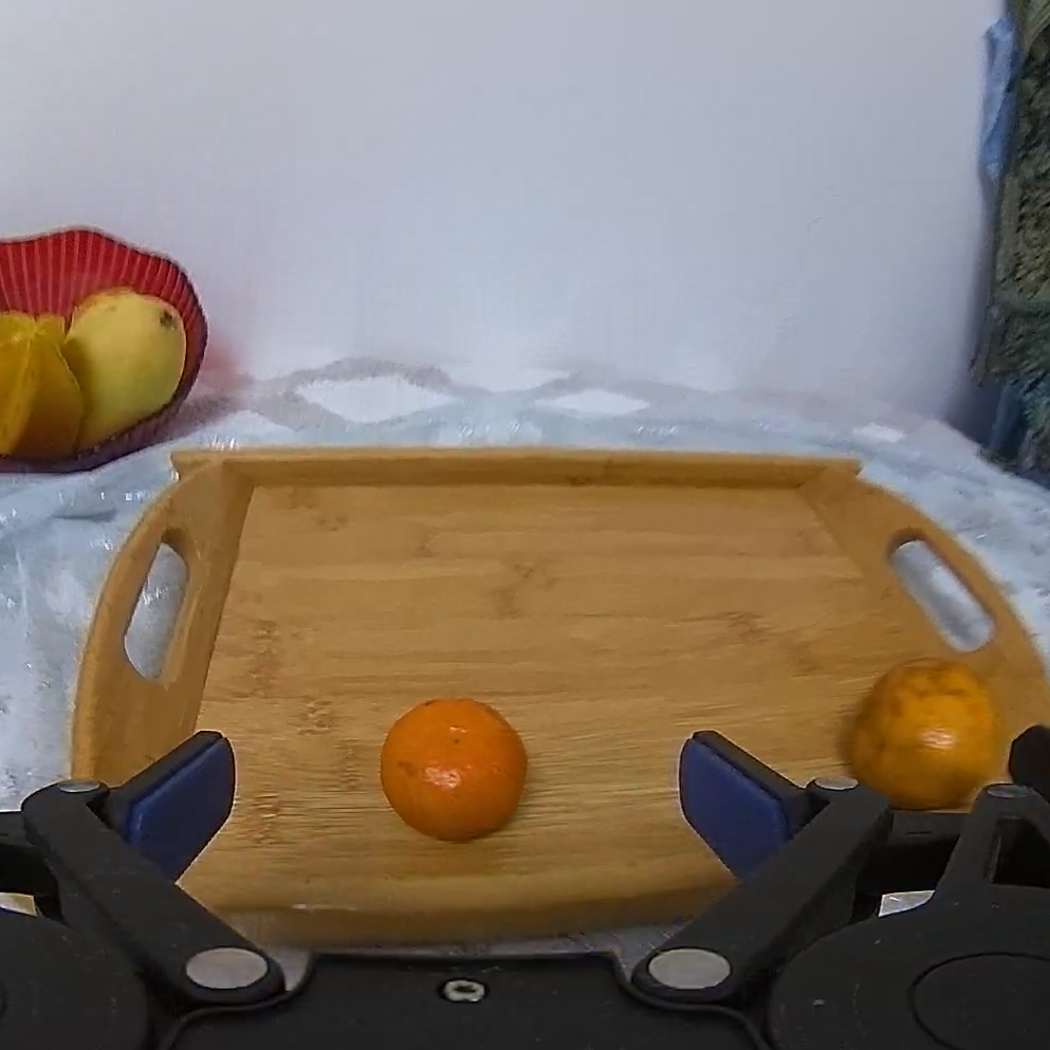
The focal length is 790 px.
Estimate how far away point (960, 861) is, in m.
0.071
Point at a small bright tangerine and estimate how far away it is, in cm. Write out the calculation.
Position in the image: (452, 762)
Edges: (380, 770), (526, 770)
Span in pixels = 526 − 380 = 146 px
Physical span ≈ 4.1 cm
Distance from the camera = focal length × physical span ÷ span in pixels = 790 × 4.1 ÷ 146 = 22.2 cm
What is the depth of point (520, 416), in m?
0.524
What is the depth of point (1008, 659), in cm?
26.9
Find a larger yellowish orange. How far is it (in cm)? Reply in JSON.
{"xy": [927, 730], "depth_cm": 21.2}
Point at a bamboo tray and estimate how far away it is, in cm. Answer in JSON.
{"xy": [627, 601], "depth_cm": 33.1}
